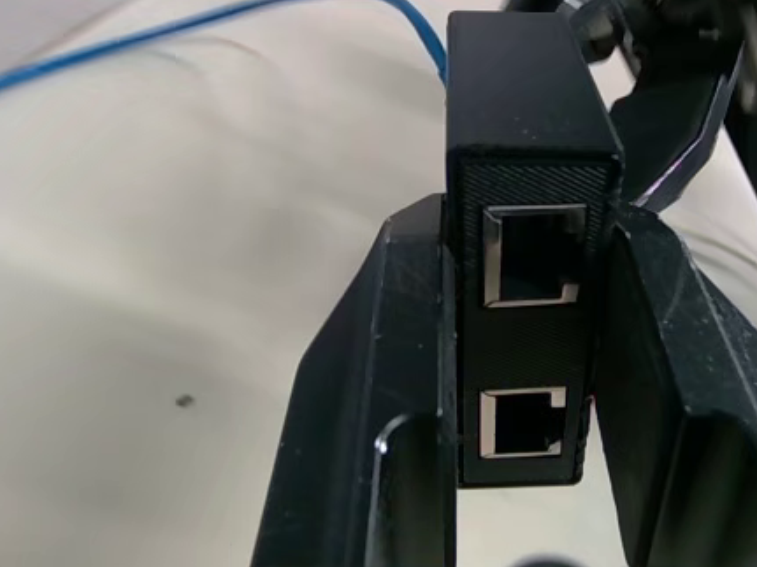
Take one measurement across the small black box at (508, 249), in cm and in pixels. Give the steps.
True span ≈ 1.8 cm
Opposite edges: (450, 249), (605, 249)
Apparent span = 605 - 450 = 155 px
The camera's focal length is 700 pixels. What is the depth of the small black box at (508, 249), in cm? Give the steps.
Distance from the camera = focal length * true span / apparent span = 700 * 1.8 / 155 = 8.1 cm
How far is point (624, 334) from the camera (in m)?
0.075
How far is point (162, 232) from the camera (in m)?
0.236
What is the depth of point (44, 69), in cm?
28.4
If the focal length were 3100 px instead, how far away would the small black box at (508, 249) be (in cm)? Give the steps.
Distance from the camera = focal length * true span / apparent span = 3100 * 1.8 / 155 = 36.0 cm
